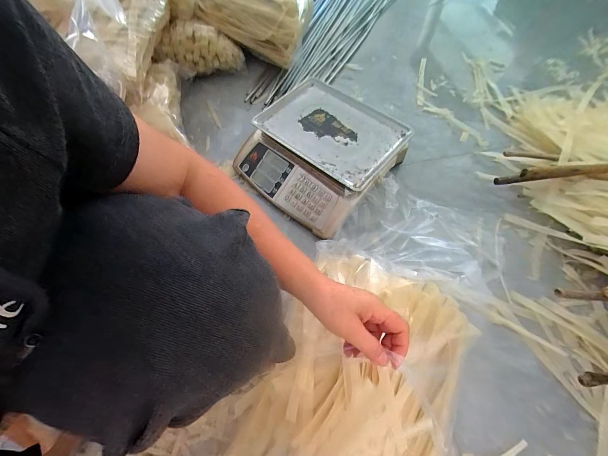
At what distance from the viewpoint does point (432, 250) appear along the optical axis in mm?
560

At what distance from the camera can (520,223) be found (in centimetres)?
65.2

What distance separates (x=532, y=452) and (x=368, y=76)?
100.4cm

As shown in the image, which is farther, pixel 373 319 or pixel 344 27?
pixel 344 27

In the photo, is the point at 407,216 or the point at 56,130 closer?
the point at 56,130

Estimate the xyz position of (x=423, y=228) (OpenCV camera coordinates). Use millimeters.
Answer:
(286, 1, 650)

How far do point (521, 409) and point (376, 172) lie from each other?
522mm

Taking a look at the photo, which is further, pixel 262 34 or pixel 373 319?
pixel 262 34

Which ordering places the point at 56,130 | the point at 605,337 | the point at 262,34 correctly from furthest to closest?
the point at 262,34 → the point at 605,337 → the point at 56,130

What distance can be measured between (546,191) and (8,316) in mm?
930

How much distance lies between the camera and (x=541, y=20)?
0.991 m

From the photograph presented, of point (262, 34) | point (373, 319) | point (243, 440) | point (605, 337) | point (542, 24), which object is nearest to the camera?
point (373, 319)

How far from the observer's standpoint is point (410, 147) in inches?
29.93

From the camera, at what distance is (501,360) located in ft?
1.735

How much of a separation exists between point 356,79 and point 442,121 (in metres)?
0.307

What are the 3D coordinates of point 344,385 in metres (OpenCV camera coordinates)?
(0.064, 0.249, 0.430)

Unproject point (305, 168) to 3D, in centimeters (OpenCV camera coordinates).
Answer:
(0.5, -14.5, 67.0)

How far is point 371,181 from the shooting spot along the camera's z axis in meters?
0.628

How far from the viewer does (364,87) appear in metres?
0.919

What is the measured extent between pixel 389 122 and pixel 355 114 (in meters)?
0.087

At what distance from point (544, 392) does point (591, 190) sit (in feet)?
1.473

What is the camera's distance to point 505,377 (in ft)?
1.696

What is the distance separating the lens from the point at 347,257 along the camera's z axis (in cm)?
54.7
